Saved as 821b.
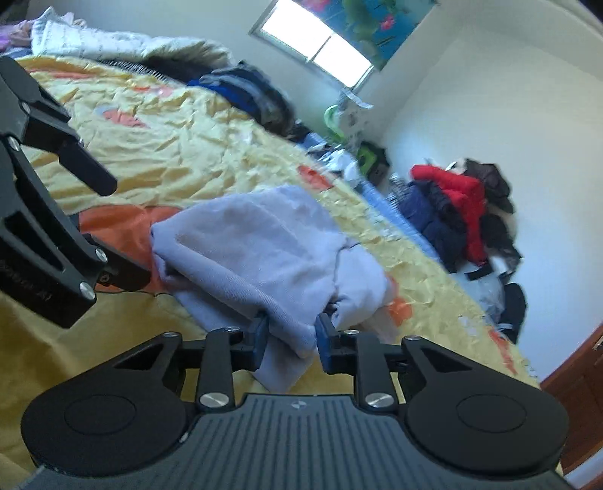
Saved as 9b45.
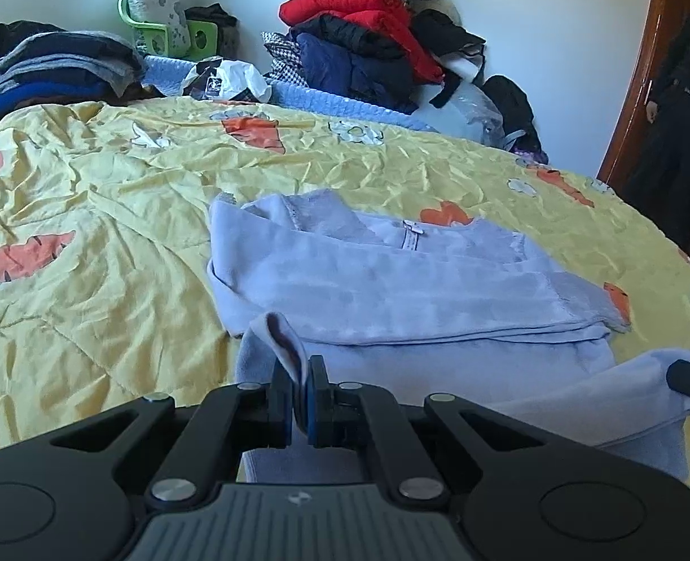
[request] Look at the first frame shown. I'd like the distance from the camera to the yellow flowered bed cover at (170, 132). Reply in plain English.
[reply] The camera is separated from the yellow flowered bed cover at (170, 132) by 35.2 cm.
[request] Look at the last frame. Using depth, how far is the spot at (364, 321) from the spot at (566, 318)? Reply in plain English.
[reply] Between the spot at (364, 321) and the spot at (566, 318), the distance is 19.3 cm.
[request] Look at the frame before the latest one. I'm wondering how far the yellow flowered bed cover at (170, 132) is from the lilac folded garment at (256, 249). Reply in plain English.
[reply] As the crow flies, the lilac folded garment at (256, 249) to the yellow flowered bed cover at (170, 132) is 26.3 cm.
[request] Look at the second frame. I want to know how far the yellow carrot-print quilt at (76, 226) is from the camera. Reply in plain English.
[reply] The yellow carrot-print quilt at (76, 226) is at a depth of 29.6 cm.
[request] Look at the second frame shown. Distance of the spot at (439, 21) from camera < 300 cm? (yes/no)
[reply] yes
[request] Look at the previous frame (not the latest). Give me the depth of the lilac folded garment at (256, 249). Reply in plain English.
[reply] Along the camera's viewing axis, the lilac folded garment at (256, 249) is 22.4 cm out.
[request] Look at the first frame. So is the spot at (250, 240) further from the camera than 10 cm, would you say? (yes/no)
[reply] yes
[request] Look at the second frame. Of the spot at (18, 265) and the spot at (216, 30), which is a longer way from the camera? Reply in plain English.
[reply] Between the spot at (18, 265) and the spot at (216, 30), the object deeper in the scene is the spot at (216, 30).
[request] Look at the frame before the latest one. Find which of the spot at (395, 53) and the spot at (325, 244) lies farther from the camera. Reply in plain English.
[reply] From the camera's viewpoint, the farther of the spot at (395, 53) and the spot at (325, 244) is the spot at (395, 53).
